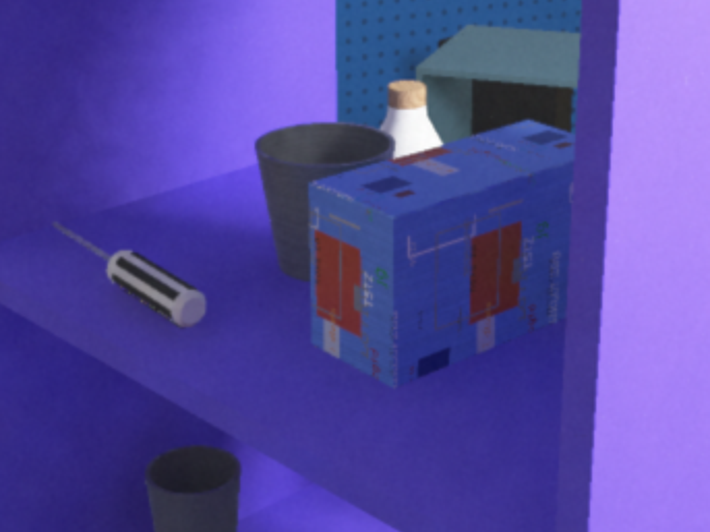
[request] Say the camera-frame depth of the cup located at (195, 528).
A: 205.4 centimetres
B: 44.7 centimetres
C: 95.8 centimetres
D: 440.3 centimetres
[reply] C
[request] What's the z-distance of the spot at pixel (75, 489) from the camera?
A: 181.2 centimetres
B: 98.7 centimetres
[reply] B
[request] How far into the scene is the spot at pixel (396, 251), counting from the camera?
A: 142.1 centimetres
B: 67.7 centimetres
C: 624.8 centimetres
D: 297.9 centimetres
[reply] B
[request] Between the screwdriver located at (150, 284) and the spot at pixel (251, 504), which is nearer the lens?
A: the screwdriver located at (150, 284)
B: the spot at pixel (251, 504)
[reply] A
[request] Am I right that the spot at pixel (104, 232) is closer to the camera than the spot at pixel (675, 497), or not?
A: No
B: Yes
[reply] A
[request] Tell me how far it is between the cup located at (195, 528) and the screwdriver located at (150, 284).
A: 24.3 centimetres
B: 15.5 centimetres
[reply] A
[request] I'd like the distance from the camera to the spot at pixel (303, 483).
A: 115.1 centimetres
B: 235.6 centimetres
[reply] A
